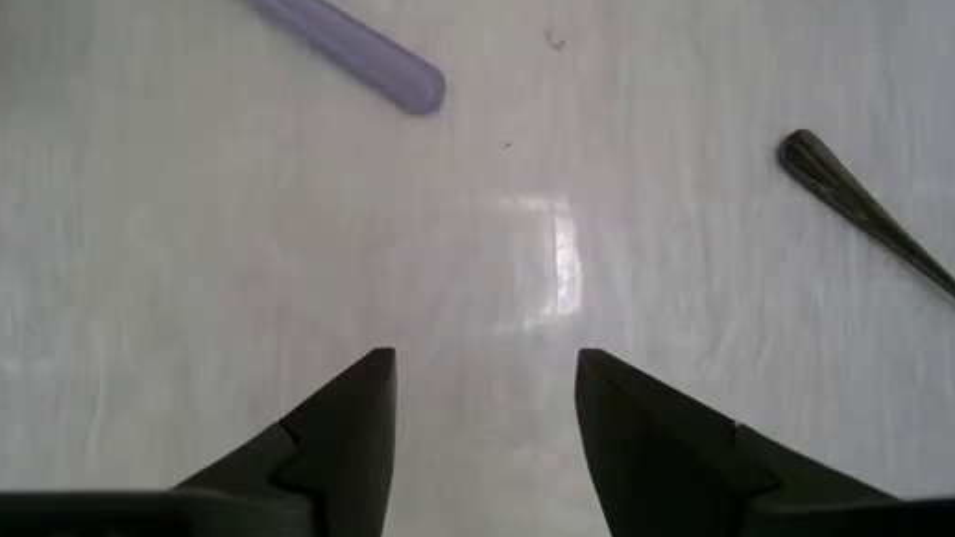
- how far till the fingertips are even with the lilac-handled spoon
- roughly 14.2 cm
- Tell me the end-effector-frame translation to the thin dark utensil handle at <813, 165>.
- 13.9 cm to the right, 1.3 cm up, 14.1 cm forward
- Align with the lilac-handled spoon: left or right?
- left
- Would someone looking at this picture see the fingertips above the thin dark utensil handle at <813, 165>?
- no
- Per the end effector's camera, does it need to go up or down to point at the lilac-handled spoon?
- up
